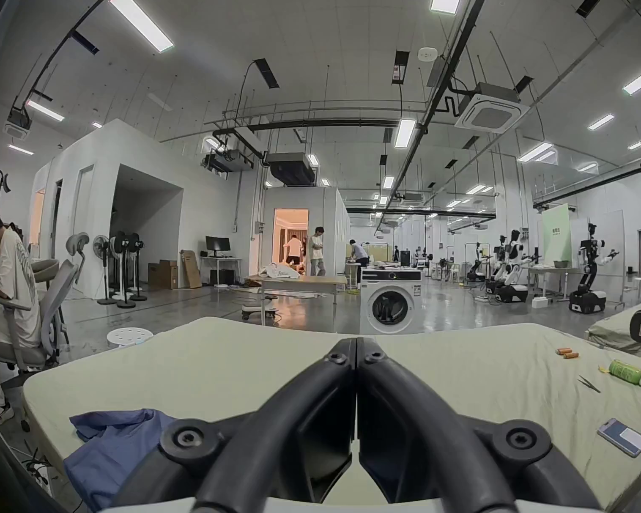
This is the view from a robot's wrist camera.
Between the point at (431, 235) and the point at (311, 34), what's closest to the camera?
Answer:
point at (311, 34)
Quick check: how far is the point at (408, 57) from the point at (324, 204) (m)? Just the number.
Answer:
4.80
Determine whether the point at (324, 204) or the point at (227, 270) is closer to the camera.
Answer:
point at (227, 270)
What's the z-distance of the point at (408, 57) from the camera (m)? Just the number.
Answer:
3.78
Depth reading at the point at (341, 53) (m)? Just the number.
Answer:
3.99
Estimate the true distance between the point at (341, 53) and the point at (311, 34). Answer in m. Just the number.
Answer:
0.85
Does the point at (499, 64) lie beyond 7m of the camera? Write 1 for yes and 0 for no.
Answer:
0
